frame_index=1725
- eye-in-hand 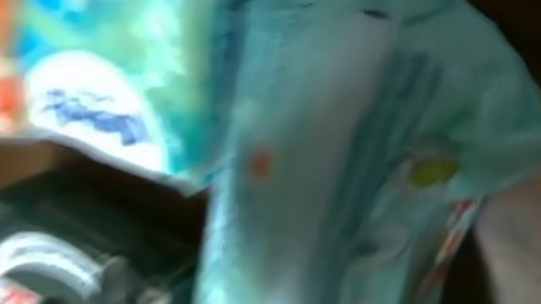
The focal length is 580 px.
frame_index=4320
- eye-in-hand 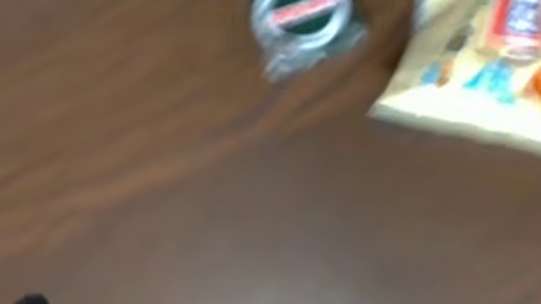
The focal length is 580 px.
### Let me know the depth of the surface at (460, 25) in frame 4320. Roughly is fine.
About 33 cm

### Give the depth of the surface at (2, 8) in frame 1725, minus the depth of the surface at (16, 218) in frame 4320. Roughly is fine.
-30 cm

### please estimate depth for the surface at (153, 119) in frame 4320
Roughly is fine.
About 41 cm

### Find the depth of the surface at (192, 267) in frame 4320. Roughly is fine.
About 41 cm

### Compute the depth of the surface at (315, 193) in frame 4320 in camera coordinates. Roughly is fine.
About 39 cm

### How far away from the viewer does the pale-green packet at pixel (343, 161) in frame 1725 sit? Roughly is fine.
About 9 cm

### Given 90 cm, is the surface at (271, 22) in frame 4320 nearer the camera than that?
Yes

